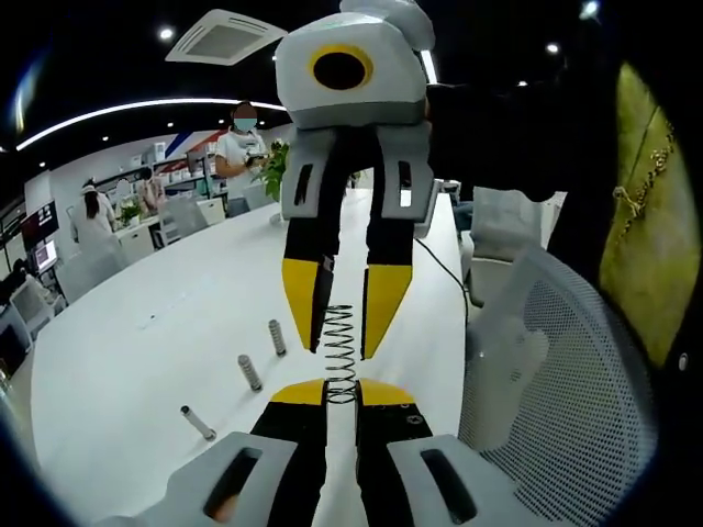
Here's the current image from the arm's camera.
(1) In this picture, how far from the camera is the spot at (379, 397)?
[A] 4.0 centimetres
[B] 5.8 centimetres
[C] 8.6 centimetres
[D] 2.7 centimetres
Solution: [C] 8.6 centimetres
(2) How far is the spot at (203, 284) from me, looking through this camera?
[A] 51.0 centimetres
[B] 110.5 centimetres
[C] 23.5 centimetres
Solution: [A] 51.0 centimetres
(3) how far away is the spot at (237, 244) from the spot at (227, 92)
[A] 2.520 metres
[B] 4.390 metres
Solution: [B] 4.390 metres
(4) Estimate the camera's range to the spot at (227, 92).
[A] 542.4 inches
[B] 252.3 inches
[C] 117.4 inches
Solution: [C] 117.4 inches
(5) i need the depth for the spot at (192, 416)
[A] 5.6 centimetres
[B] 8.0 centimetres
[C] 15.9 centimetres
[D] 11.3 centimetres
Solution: [C] 15.9 centimetres
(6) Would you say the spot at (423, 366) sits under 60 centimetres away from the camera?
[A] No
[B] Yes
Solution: [B] Yes
